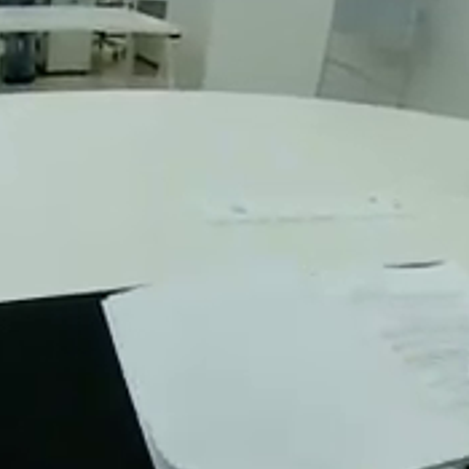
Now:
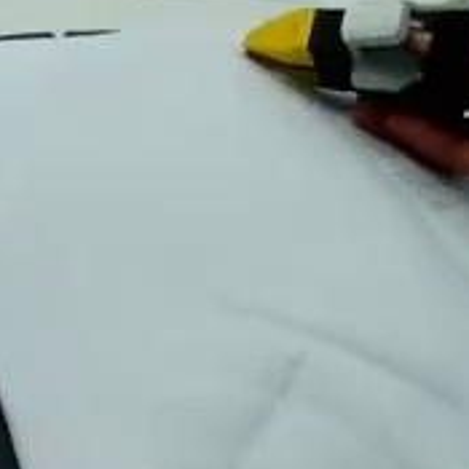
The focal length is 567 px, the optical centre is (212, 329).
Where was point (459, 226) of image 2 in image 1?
[461, 412]
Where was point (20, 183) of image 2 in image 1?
[183, 412]
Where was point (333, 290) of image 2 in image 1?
out of view
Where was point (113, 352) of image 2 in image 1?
out of view
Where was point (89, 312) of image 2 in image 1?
out of view
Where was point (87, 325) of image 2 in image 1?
out of view
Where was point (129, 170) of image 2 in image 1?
[248, 399]
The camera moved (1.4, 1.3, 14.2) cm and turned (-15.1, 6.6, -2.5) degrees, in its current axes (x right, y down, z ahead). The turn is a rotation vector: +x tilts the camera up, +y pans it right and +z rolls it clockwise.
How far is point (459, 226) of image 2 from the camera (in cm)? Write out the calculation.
Match in image 1: (461, 412)
Lens distortion: too large to triangulate
Depth by eye ≈ 24.3 cm
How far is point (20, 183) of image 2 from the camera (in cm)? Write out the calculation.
Match in image 1: (183, 412)
Lens distortion: too large to triangulate
Depth by eye ≈ 19.8 cm
